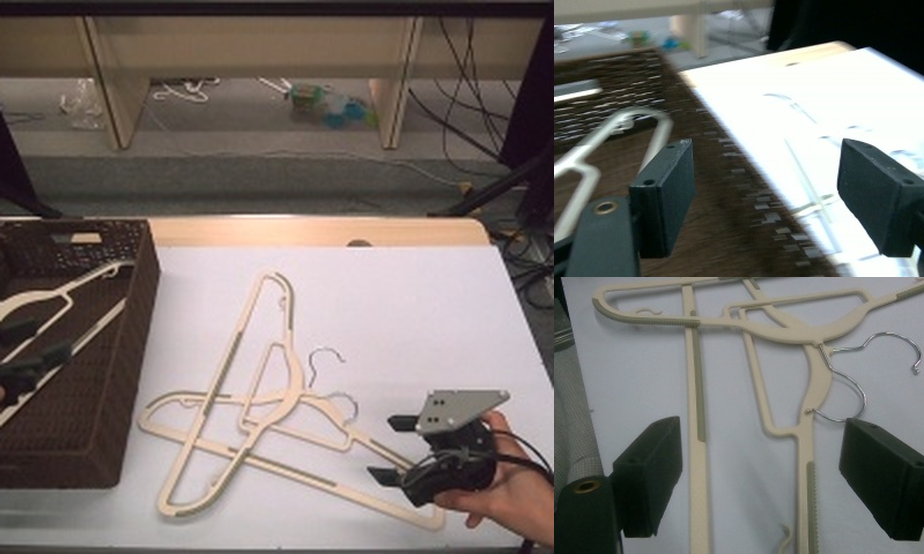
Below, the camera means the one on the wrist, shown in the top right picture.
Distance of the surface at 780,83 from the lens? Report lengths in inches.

Close to 20.4 inches.

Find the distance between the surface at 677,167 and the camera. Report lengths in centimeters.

Roughly 8.5 centimeters from the viewpoint.

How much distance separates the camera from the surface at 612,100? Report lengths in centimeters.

Somewhere near 33.0 centimeters.

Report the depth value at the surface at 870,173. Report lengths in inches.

3.1 inches or so.

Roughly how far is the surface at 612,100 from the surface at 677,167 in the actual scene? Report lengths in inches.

The distance is about 11.4 inches.

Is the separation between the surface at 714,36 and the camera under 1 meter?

Nope

